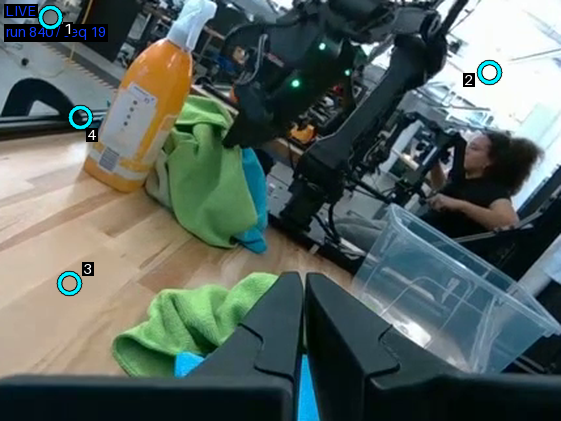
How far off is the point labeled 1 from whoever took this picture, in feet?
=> 17.4
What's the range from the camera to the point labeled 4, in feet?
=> 2.1
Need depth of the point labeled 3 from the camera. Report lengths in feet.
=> 1.2
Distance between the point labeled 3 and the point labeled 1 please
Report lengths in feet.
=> 20.4
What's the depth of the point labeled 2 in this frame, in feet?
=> 15.9
